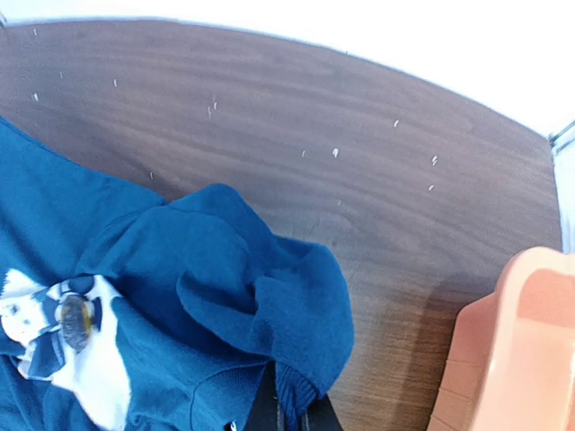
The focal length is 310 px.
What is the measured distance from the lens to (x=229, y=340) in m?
0.17

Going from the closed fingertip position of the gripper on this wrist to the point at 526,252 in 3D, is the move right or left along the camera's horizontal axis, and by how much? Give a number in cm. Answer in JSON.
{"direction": "right", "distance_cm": 15.7}

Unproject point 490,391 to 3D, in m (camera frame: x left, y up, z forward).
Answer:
(-0.115, -0.104, 0.130)

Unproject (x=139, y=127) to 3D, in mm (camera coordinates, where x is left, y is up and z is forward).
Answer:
(164, 92, 292)

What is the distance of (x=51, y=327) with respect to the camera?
188mm

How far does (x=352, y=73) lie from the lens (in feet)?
1.12

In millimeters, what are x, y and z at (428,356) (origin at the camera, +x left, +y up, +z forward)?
(-123, -129, 235)

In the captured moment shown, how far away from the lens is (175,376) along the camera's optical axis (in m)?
0.17

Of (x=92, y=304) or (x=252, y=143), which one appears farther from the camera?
(x=252, y=143)

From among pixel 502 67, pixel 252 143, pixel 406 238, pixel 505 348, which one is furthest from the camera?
pixel 502 67

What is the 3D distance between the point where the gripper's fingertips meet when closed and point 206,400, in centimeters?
10.8

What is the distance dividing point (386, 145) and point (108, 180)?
278mm

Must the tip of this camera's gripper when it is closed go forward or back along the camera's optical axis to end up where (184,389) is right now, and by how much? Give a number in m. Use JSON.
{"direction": "forward", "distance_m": 0.077}

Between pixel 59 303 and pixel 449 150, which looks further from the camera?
pixel 449 150

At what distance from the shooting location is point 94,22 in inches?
14.19

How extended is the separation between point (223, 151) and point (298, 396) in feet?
0.83

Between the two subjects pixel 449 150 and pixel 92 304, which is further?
pixel 449 150

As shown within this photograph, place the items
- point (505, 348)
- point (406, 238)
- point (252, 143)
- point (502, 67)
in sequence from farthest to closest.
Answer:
point (502, 67), point (252, 143), point (406, 238), point (505, 348)

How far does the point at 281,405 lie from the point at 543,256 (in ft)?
0.67

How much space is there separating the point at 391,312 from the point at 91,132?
1.195 ft

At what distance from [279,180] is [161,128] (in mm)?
140

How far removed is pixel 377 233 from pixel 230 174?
147 millimetres

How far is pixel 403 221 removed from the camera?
27.9cm

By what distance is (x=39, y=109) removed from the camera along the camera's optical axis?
0.29m

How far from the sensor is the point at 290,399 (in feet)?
0.23

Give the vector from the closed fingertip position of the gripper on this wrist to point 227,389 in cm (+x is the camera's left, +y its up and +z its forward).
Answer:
(4.1, -5.5, 7.3)

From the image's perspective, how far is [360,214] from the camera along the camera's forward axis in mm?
278
